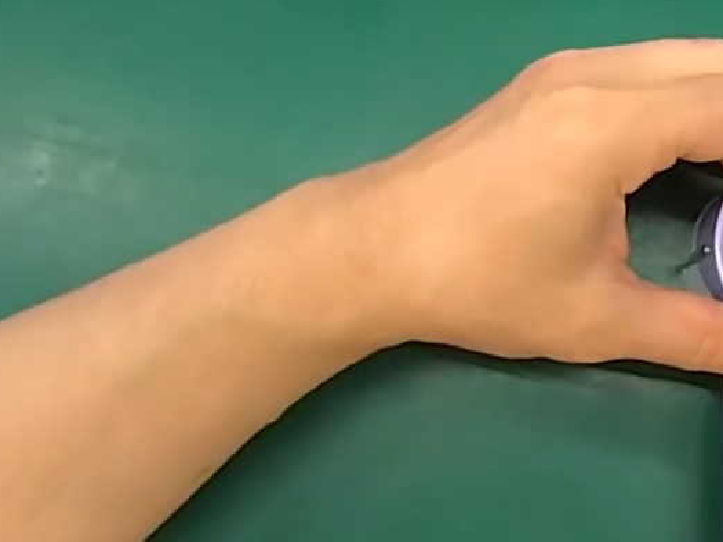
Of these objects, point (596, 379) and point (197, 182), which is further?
point (197, 182)

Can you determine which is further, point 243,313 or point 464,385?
point 464,385

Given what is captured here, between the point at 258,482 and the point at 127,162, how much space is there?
0.129 meters

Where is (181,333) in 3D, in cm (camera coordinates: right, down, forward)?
(-4.5, 1.5, 23.6)

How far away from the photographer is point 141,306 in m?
0.245

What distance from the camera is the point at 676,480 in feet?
0.918

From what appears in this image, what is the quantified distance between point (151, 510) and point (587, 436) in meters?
0.140

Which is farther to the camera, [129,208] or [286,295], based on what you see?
[129,208]

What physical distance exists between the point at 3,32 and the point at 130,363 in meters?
0.184

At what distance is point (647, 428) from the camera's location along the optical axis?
0.283 metres

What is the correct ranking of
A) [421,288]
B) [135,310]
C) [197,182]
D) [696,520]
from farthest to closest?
1. [197,182]
2. [696,520]
3. [135,310]
4. [421,288]

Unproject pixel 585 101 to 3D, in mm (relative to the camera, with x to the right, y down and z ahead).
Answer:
(56, -43, 194)

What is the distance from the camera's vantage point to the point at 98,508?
251mm

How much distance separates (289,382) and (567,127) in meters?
0.111

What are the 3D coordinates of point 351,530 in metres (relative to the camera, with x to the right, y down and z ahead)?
(0.000, 0.087, 0.300)

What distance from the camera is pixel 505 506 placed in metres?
0.292

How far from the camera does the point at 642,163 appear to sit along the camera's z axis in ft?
0.643

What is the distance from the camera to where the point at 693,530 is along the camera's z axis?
0.277 metres

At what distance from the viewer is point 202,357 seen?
0.235 metres

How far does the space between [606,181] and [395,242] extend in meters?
0.060

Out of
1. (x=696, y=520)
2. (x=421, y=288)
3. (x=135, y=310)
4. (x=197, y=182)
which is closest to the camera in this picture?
(x=421, y=288)

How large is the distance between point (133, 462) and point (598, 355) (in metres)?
0.130

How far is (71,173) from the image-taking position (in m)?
0.334
